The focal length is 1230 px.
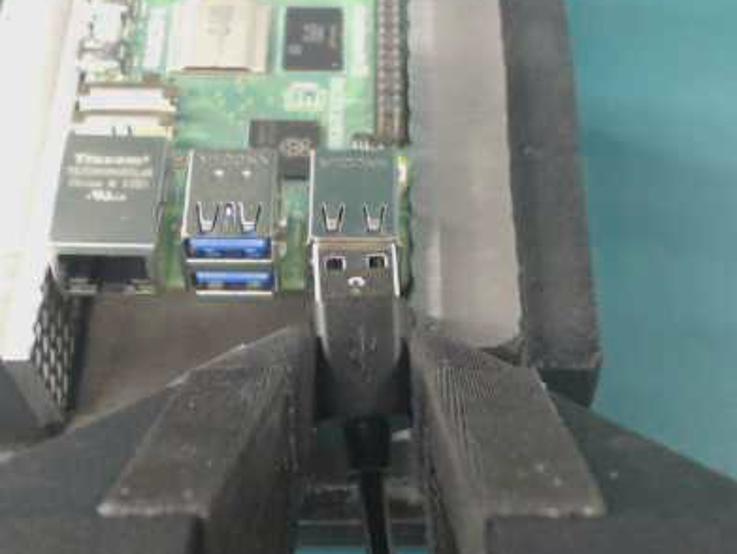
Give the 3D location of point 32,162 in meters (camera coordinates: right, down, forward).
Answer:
(-0.058, -0.020, 0.215)

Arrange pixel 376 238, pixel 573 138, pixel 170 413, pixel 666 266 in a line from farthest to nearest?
pixel 666 266, pixel 573 138, pixel 376 238, pixel 170 413

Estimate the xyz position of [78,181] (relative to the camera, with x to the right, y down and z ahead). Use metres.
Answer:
(-0.045, -0.015, 0.193)

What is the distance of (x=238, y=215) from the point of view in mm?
187

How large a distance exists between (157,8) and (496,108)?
0.069m

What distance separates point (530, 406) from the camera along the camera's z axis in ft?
0.406

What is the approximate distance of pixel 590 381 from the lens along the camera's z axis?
0.199 metres

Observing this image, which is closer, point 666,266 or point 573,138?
point 573,138

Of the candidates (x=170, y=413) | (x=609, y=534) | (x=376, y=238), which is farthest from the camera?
(x=376, y=238)

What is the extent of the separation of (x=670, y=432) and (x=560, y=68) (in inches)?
2.97

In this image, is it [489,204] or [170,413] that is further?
[489,204]

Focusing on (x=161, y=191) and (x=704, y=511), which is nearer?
(x=704, y=511)

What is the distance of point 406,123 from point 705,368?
87mm

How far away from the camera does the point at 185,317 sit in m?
0.223

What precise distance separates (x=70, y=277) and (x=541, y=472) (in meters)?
0.111

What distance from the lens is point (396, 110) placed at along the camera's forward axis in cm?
21.4

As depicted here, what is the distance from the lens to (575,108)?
0.759ft

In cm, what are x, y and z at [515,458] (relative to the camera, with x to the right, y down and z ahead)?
(1.3, 1.6, 10.9)

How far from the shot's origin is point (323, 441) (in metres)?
0.217

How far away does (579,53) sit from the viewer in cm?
31.2

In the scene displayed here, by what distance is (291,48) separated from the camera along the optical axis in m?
0.230

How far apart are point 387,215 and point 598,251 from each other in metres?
0.099
